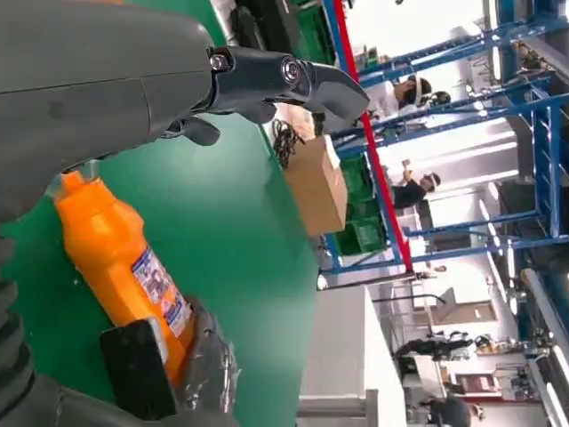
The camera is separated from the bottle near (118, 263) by 33.9 cm.
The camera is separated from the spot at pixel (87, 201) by 32.9 cm.
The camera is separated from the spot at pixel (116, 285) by 34.0 cm.
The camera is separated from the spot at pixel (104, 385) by 36.3 cm.
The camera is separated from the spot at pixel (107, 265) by 33.5 cm.
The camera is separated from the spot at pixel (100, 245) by 32.8 cm.
